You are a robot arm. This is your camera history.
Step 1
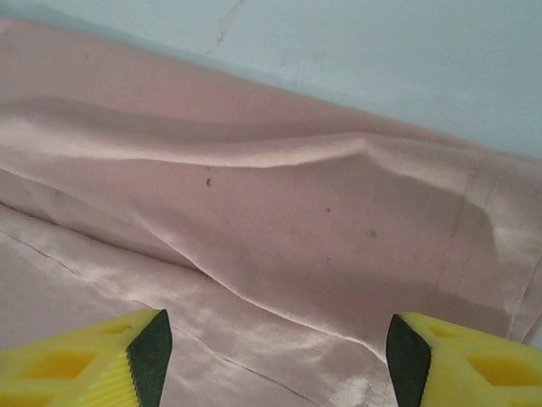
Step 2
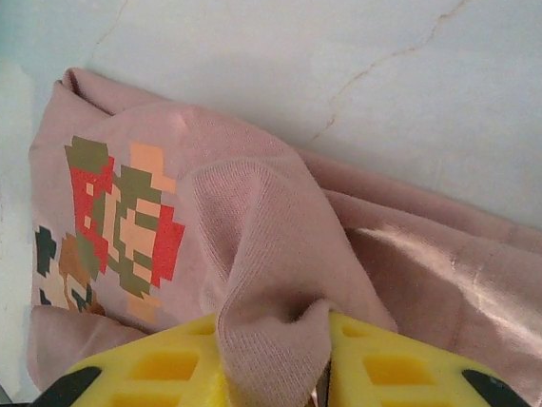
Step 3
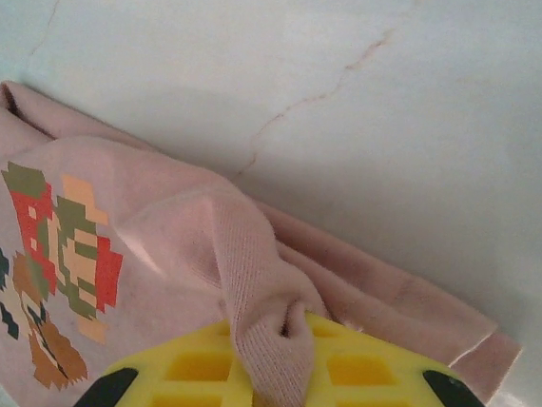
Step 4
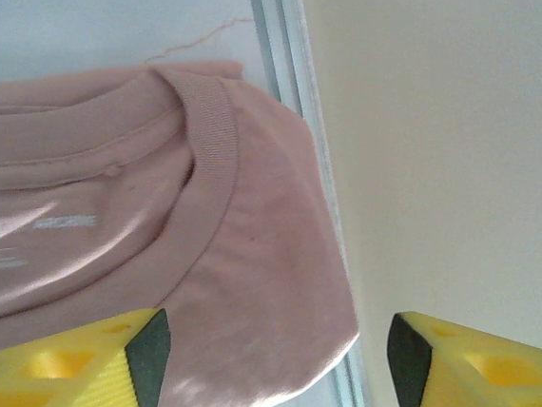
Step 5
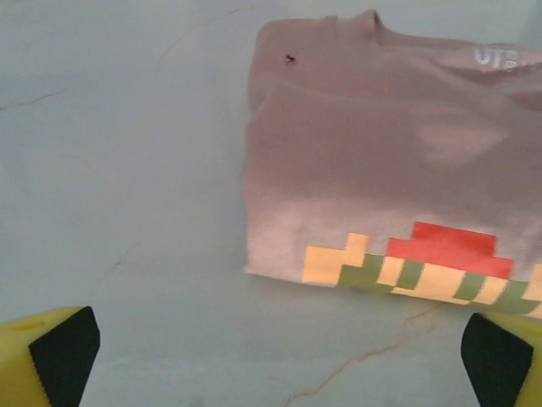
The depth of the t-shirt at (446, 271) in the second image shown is 0.114 m.
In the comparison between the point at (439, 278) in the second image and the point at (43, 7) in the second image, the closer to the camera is the point at (439, 278) in the second image.
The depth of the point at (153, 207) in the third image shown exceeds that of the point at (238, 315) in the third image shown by 0.081 m.
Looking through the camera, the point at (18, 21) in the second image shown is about 0.318 m away.
